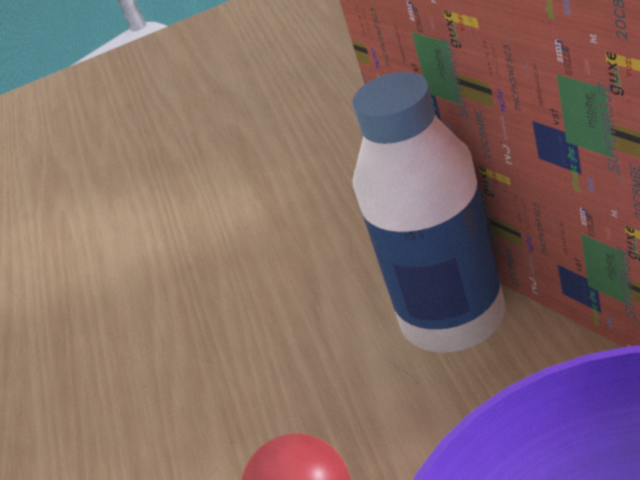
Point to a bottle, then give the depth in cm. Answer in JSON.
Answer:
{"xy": [425, 217], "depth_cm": 37.1}

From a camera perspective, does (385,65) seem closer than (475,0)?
No

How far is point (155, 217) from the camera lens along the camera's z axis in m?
0.57

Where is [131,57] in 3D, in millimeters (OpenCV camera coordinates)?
(-152, -147, 756)

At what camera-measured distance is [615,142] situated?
0.32 m

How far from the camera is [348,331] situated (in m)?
0.45

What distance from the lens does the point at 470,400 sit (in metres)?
0.40

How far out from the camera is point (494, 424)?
329 millimetres

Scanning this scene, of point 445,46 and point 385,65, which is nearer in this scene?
point 445,46

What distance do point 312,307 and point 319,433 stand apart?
80 mm

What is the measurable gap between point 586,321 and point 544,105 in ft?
0.36

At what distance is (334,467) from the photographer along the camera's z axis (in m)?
0.35

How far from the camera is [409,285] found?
0.40m

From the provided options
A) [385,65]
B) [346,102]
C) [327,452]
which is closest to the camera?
[327,452]

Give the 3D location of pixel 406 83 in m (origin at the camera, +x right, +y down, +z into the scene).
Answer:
(0.034, -0.061, 0.366)

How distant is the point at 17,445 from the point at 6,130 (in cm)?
33.7

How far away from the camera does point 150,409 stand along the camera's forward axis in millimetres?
447

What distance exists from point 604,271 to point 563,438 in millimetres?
73
